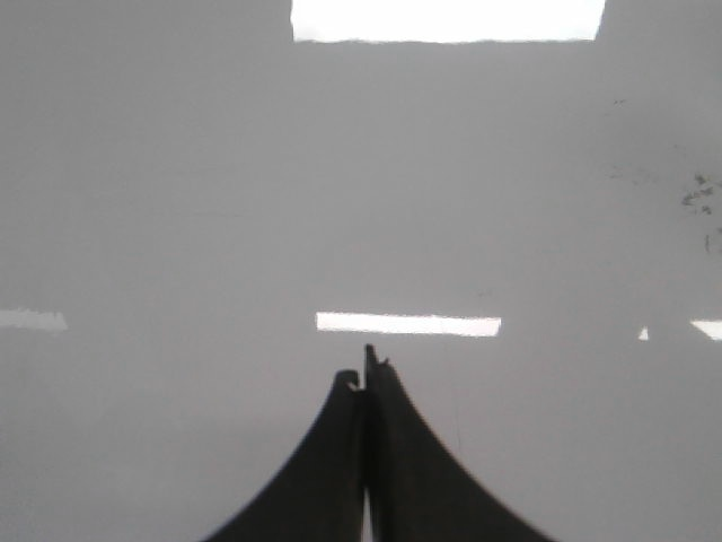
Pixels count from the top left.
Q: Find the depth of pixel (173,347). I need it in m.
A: 0.38 m
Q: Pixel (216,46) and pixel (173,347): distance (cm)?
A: 22 cm
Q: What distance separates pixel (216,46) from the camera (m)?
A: 0.42 m
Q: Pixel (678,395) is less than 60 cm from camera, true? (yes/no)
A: Yes
